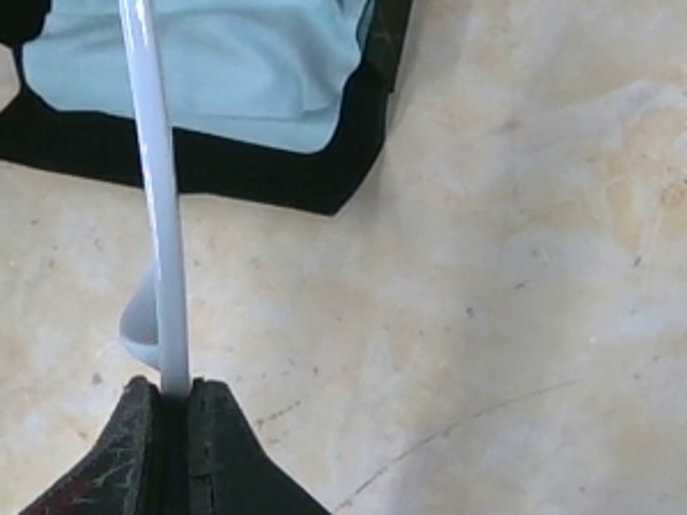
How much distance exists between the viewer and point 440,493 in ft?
0.938

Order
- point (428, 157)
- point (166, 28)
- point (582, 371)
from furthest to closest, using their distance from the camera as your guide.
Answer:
point (166, 28) > point (428, 157) > point (582, 371)

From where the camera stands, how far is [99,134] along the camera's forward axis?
0.332 meters

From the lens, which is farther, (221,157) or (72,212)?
(72,212)

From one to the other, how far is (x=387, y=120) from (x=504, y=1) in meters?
0.054

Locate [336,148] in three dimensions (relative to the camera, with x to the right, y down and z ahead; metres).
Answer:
(-0.003, -0.037, 0.307)

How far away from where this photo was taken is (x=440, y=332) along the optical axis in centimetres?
29.5

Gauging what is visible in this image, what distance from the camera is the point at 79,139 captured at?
331 mm

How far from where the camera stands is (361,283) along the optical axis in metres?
0.305

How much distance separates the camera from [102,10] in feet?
1.152

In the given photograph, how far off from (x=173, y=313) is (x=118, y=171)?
208mm

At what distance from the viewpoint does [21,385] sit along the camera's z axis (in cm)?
33.8

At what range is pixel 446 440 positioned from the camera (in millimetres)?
288

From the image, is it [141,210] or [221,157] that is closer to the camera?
[221,157]

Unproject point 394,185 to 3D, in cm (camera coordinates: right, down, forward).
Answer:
(1.6, -2.4, 30.8)

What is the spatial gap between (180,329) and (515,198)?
0.189 m

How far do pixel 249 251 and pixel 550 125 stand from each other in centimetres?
10.8

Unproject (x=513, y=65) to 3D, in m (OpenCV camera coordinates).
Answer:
(0.054, -0.062, 0.303)

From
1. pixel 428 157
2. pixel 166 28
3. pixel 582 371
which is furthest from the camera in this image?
pixel 166 28

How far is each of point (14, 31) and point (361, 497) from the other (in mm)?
223

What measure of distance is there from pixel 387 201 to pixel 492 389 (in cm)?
7.0

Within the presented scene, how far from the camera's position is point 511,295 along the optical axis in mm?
290

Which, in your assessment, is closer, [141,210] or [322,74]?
[322,74]
